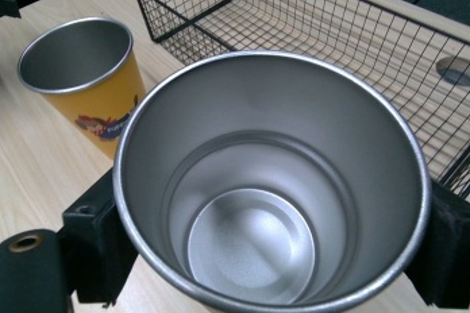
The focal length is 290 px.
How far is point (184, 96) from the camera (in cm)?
8.8
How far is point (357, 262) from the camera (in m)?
0.080
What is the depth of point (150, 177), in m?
0.086
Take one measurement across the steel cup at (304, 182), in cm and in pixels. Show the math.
Actual size ≈ 7.3 cm
Opposite edges: (114, 182), (428, 182)
Size in the image = 428 − 114 = 314 px
